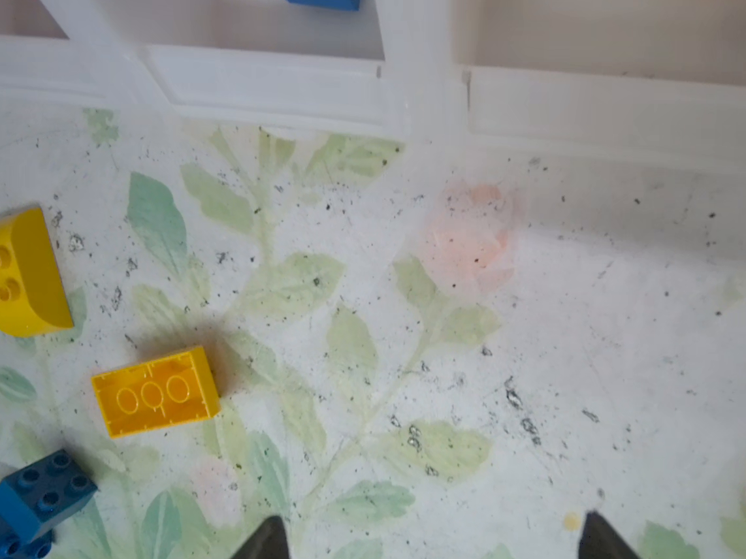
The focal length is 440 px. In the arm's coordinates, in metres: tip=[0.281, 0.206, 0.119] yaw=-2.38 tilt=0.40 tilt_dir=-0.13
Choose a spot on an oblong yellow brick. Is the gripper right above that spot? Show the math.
Oblong yellow brick: at (155, 391)
Spot straight below the gripper: (489, 367)
Gap right in the picture ≈ -0.162 m
Gap up in the picture ≈ -0.017 m
Picture right, in the arm's axes = (cos(yaw), sin(yaw)) = (cos(-2.38), sin(-2.38)) = (-0.724, -0.690)
Picture up, in the arm's axes = (-sin(yaw), cos(yaw)) = (0.690, -0.724)
Move = gap right × picture right + gap up × picture up = -0.162 × (-0.724, -0.690) + (-0.017) × (0.690, -0.724) = (0.106, 0.124) m
Goal = tip + move = (0.281, 0.206) + (0.106, 0.124) = (0.387, 0.330) m
Length of the move = √(0.106² + 0.124²) = 0.163 m
Lined up (within 0.02 m)? 0.163 ≥ 0.02, so no
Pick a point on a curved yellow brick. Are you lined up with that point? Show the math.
Curved yellow brick: at (18, 273)
Spot straight below the gripper: (489, 367)
Gap right in the picture ≈ -0.241 m
Gap up in the picture ≈ 0.036 m
Picture right, in the arm's axes = (cos(yaw), sin(yaw)) = (cos(-2.38), sin(-2.38)) = (-0.724, -0.690)
Picture up, in the arm's axes = (-sin(yaw), cos(yaw)) = (0.690, -0.724)
Move = gap right × picture right + gap up × picture up = -0.241 × (-0.724, -0.690) + 0.036 × (0.690, -0.724) = (0.199, 0.140) m
Goal = tip + move = (0.281, 0.206) + (0.199, 0.140) = (0.480, 0.346) m
Length of the move = √(0.199² + 0.140²) = 0.243 m
Lined up (within 0.02 m)? 0.243 ≥ 0.02, so no
